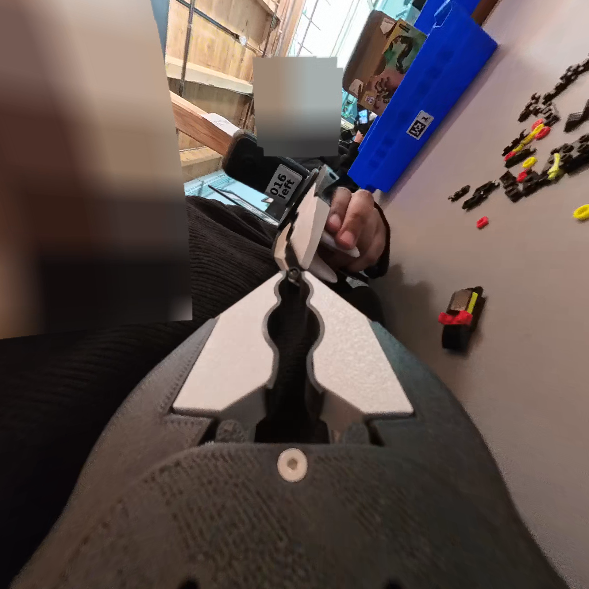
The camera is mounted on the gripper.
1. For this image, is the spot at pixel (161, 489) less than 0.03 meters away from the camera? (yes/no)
No.
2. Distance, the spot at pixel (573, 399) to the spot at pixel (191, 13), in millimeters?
4542 millimeters.
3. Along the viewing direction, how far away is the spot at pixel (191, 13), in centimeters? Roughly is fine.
289 centimeters.
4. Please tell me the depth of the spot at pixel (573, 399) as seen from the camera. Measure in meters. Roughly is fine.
0.10 meters.
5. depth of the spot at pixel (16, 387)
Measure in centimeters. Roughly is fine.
17 centimeters.
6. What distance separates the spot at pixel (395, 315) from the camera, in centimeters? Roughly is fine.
27 centimeters.
